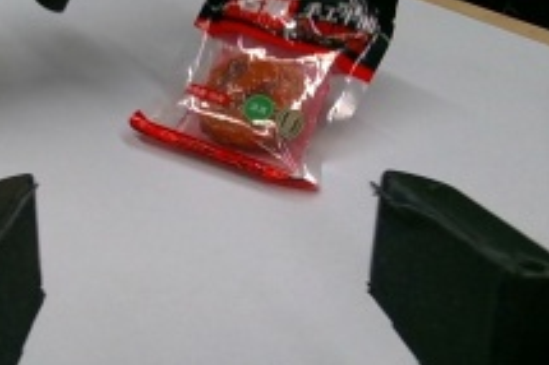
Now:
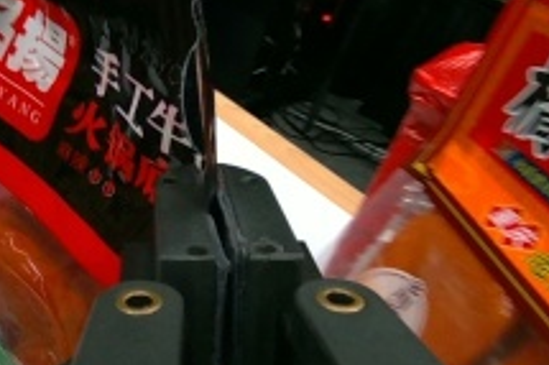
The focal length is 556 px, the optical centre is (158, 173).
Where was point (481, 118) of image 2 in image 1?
out of view
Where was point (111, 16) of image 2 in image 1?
moved
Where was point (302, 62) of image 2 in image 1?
[526, 2]
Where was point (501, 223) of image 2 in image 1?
out of view
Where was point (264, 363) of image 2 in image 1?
on the gripper
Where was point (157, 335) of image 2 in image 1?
on the gripper
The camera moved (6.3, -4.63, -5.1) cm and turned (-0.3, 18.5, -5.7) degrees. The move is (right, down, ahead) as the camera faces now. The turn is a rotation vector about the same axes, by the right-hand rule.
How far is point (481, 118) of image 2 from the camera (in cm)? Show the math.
Match in image 1: out of view, so can't triangulate
Depth ≈ 21.6 cm
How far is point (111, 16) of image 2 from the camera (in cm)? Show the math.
Match in image 1: it moved, so can't triangulate
Depth ≈ 10.0 cm
